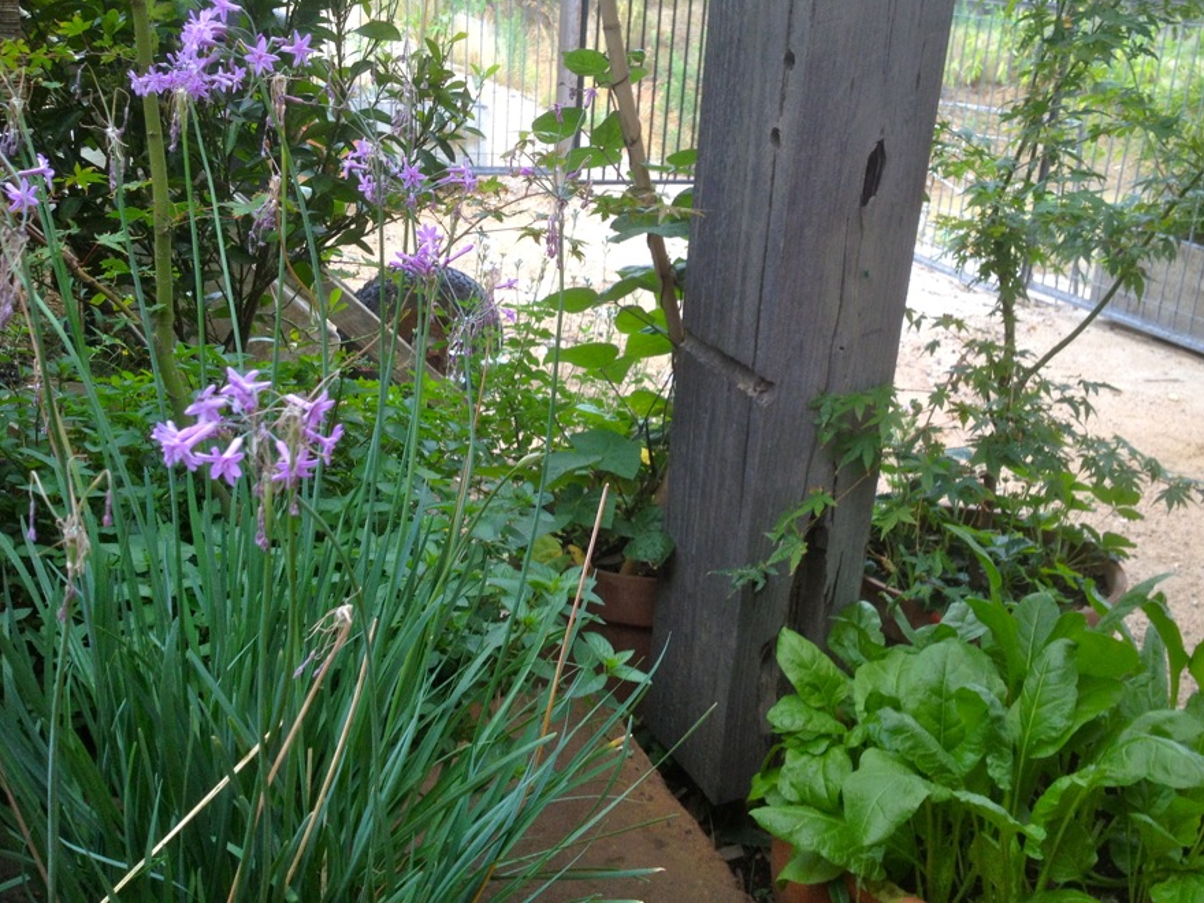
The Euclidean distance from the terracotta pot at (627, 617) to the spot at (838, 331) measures two feet.
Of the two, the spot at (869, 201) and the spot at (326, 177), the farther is the spot at (326, 177).
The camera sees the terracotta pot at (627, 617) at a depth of ten feet.
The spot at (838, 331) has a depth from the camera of nine feet.
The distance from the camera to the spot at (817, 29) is eight feet.
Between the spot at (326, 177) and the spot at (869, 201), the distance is four feet.
